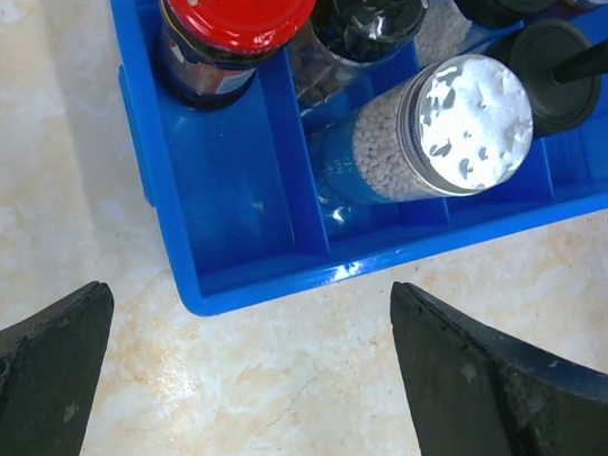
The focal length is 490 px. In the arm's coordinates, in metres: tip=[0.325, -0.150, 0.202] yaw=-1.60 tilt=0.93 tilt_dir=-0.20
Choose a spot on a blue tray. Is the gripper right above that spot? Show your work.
Blue tray: pixel (256, 251)
Going straight down, the gripper lands at: (203, 276)
Error right in the picture ≈ 0.048 m
Error up in the picture ≈ 0.012 m
Picture right, in the arm's axes = (cos(yaw), sin(yaw)) = (cos(-1.60), sin(-1.60)) = (-0.029, -1.000)
Picture up, in the arm's axes = (-sin(yaw), cos(yaw)) = (1.000, -0.029)
Move = error right × picture right + error up × picture up = 0.048 × (-0.029, -1.000) + 0.012 × (1.000, -0.029) = (0.011, -0.048) m
New position = tip + move = (0.325, -0.150) + (0.011, -0.048) = (0.336, -0.198) m
Length of the move = √(0.011² + (-0.048)²) = 0.049 m
Lined up (within 0.02 m)? 0.049 ≥ 0.02, so no
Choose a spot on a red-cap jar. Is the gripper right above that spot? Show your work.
Red-cap jar: pixel (235, 6)
Going straight down, the gripper lands at: (203, 276)
Error right in the picture ≈ 0.003 m
Error up in the picture ≈ 0.110 m
Picture right, in the arm's axes = (cos(yaw), sin(yaw)) = (cos(-1.60), sin(-1.60)) = (-0.029, -1.000)
Picture up, in the arm's axes = (-sin(yaw), cos(yaw)) = (1.000, -0.029)
Move = error right × picture right + error up × picture up = 0.003 × (-0.029, -1.000) + 0.110 × (1.000, -0.029) = (0.110, -0.006) m
New position = tip + move = (0.325, -0.150) + (0.110, -0.006) = (0.435, -0.156) m
Length of the move = √(0.110² + (-0.006)²) = 0.110 m
Lined up (within 0.02 m)? 0.110 ≥ 0.02, so no
